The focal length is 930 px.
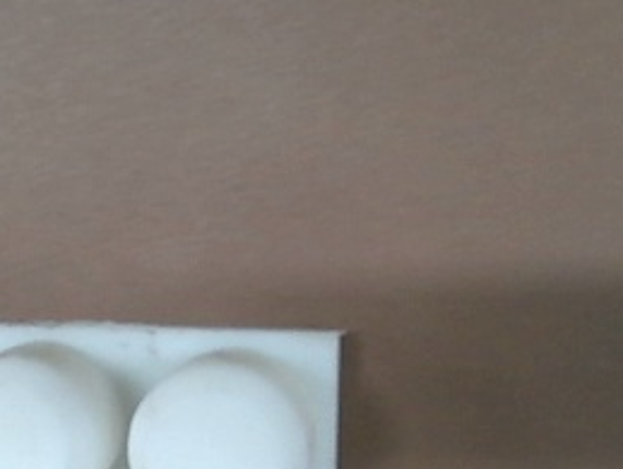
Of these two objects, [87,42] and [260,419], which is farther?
[87,42]

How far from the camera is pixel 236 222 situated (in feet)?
0.51

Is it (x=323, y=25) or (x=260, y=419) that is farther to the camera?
(x=323, y=25)

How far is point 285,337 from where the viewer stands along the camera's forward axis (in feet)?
0.49

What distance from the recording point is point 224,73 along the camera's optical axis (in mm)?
155

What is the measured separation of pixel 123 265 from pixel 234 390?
3.6cm

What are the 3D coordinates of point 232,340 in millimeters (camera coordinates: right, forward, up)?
(-13, 148, -17)

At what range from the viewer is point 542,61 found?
0.15 m

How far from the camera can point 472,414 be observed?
15.5 centimetres

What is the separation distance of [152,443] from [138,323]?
0.094 feet

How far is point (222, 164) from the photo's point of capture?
0.511 ft

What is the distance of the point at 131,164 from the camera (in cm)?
15.7

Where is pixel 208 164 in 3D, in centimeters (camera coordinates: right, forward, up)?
(-1.7, 15.6, 1.1)

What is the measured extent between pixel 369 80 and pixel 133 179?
4.1cm

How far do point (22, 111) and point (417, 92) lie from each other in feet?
0.21

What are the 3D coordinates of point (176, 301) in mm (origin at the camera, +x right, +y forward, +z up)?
(-23, 157, -11)

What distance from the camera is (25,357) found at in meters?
0.14

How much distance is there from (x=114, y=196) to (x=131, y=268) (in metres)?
0.01

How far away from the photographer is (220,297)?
156 mm
